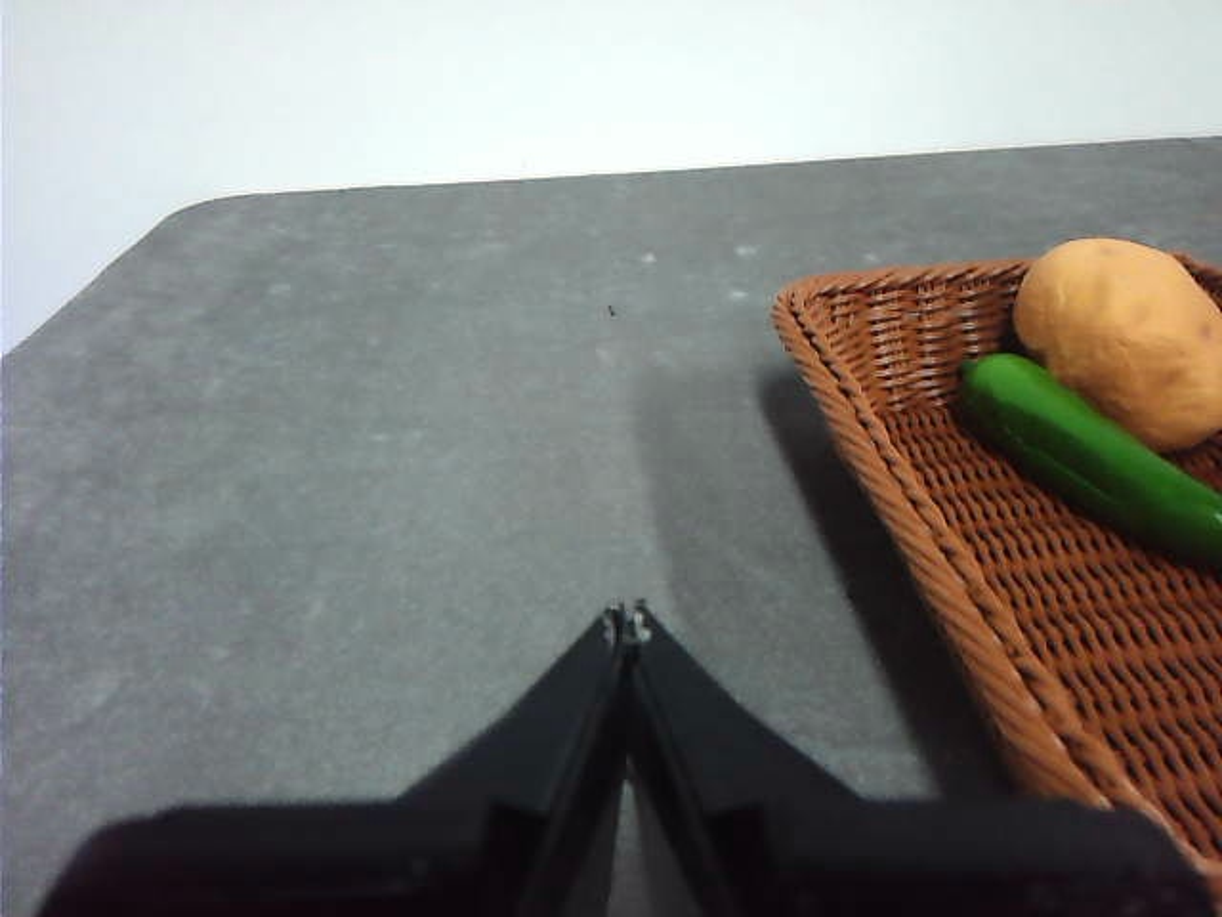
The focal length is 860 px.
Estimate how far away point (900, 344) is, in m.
0.383
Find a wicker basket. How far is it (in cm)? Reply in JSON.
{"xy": [1083, 639], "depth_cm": 26.6}
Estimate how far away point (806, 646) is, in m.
0.282
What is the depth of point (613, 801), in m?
0.113
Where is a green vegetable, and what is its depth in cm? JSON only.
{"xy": [1072, 449], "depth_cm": 31.1}
